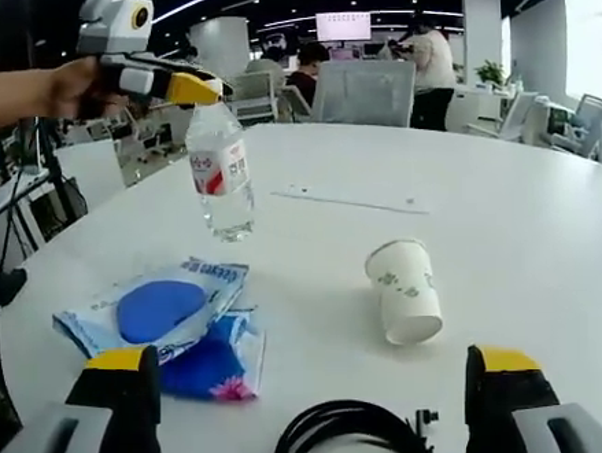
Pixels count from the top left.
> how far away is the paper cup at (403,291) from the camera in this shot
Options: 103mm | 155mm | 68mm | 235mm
235mm
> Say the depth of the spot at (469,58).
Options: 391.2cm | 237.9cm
391.2cm
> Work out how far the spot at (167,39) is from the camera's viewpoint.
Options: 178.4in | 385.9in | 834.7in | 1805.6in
178.4in
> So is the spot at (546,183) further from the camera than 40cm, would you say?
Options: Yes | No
Yes
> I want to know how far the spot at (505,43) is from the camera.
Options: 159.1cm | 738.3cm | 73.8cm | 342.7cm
342.7cm
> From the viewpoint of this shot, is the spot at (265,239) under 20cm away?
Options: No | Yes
No
